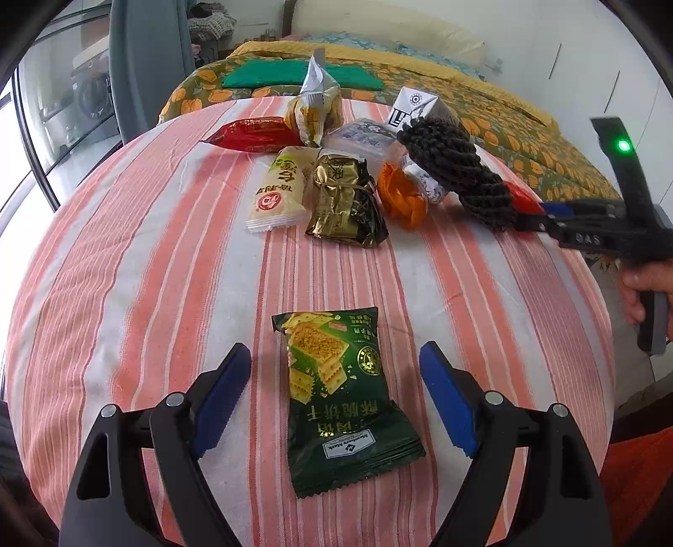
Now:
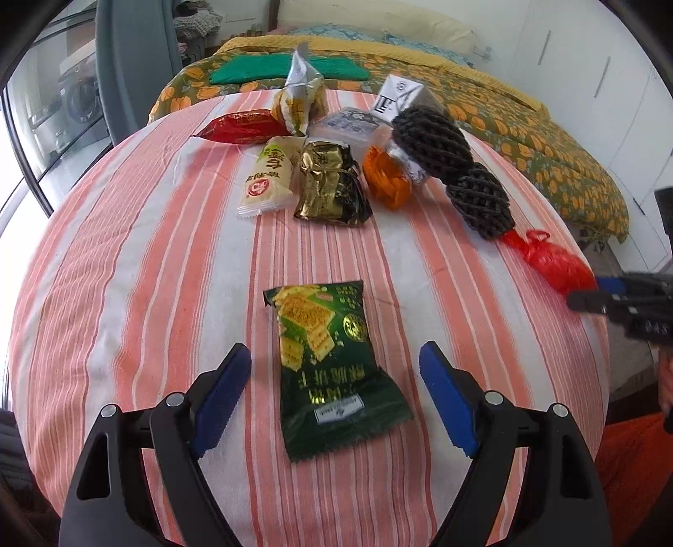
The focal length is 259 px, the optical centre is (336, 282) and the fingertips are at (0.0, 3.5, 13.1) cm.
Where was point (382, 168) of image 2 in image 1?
[397, 186]
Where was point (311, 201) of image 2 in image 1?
[324, 218]
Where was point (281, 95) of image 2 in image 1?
[296, 102]
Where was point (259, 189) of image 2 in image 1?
[270, 203]
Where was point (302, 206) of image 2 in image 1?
[314, 223]
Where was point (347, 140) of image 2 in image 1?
[363, 154]
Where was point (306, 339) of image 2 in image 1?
[317, 371]
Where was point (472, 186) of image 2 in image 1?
[490, 207]
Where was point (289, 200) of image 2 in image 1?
[301, 216]
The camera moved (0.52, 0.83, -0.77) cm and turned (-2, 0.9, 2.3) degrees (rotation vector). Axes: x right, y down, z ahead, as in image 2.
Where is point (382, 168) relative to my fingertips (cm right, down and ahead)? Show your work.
Same point in image 1: (397, 186)
Lens distortion: small
Corrected for the turn = (397, 186) rotated by (2, -0.9, -2.3) degrees = (389, 174)
Shift in x = 389 - 382 = 7 px, too small to triangulate
Depth ≈ 18.0 cm
Right of the camera ≈ 3.5 cm
Down from the camera ≈ -8.6 cm
From the fingertips = (right, down, depth) - fingertips = (3.5, -8.6, 18.0) - (0.0, 3.5, 13.1) = (3.5, -12.1, 4.9) cm
If I closed now, would that point be between the fingertips? no
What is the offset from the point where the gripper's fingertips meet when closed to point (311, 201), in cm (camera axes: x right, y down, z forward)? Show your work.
Same point in image 1: (324, 218)
Lens distortion: small
Corrected for the turn = (324, 218) rotated by (2, -0.9, -2.3) degrees = (317, 209)
Shift in y = 209 - 201 = 8 px, too small to triangulate
Depth ≈ 16.6 cm
Right of the camera ≈ -1.7 cm
Down from the camera ≈ -5.4 cm
From the fingertips = (right, down, depth) - fingertips = (-1.7, -5.4, 16.6) - (0.0, 3.5, 13.1) = (-1.7, -8.9, 3.5) cm
If I closed now, would that point be between the fingertips? no
